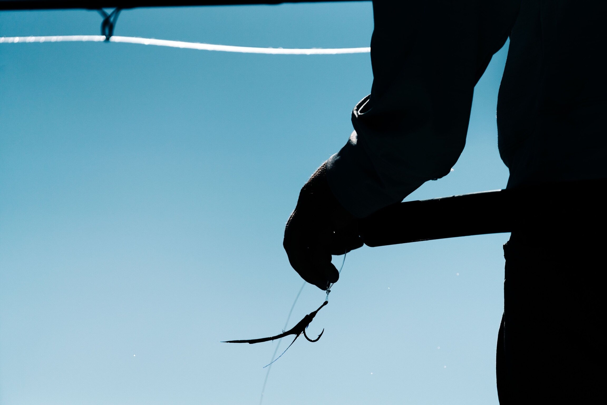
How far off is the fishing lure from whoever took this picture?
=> About 19.0 inches.
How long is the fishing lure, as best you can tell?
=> About 4.3 inches.
